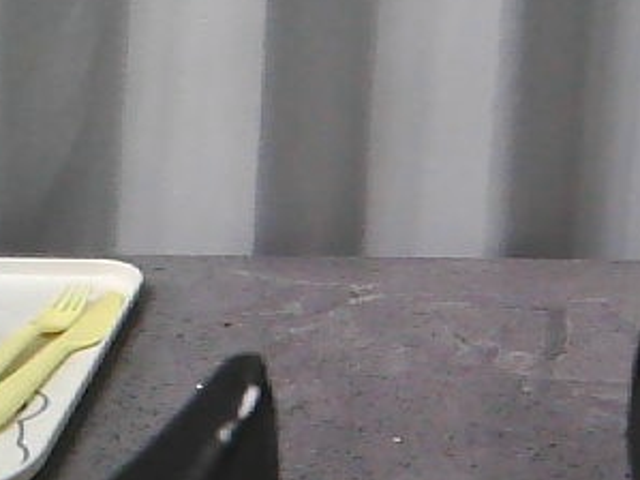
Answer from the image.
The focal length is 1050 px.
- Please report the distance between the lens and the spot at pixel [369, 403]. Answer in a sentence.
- The spot at pixel [369, 403] sits about 56.9 cm away.
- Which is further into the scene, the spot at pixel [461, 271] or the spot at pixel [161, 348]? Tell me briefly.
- The spot at pixel [461, 271], by depth.
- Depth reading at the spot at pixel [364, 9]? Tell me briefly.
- About 76.0 cm.
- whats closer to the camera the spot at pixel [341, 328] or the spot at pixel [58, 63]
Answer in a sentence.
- It's the spot at pixel [341, 328].
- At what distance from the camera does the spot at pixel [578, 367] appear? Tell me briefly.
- About 60.4 cm.
